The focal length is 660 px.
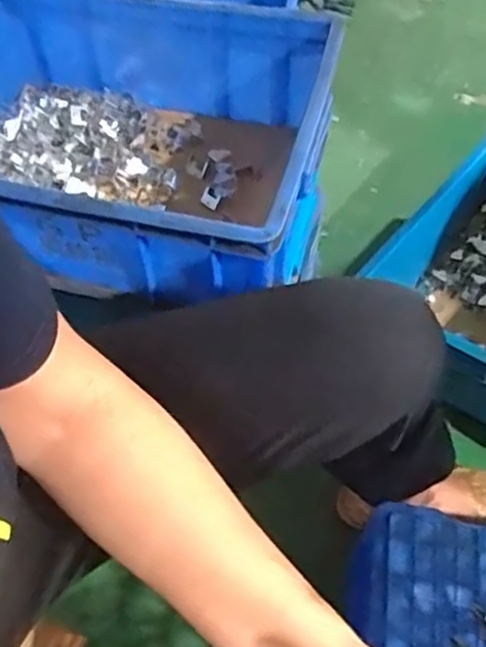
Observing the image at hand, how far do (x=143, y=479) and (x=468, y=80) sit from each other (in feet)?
3.94

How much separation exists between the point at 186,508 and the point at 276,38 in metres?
0.53

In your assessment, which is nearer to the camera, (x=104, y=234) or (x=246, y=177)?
(x=104, y=234)

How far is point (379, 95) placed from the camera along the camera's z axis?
1.33 meters

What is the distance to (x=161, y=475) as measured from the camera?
0.37 meters

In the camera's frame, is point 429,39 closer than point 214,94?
No

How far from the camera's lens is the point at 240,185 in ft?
2.50

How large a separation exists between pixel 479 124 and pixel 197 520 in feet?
3.82

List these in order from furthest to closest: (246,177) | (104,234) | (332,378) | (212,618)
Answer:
(246,177) > (104,234) > (332,378) > (212,618)

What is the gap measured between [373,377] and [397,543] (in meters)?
0.28

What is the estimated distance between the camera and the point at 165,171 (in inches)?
30.10

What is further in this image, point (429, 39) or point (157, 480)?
point (429, 39)

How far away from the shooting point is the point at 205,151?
78.4 cm

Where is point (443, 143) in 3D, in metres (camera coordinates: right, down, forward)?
(0.391, -0.352, 1.335)

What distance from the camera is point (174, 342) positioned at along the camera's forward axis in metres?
0.49

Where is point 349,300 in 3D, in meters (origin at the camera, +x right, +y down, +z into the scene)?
(0.073, -0.016, 0.464)

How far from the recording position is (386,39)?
1.40 metres

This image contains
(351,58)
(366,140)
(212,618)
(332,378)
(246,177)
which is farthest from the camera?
(351,58)

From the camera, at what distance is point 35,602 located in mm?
449

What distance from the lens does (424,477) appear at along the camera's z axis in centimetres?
68.4

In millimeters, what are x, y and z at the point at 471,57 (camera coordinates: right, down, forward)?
(459, -536, 1384)

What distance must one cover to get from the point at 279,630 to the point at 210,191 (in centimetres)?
50.9
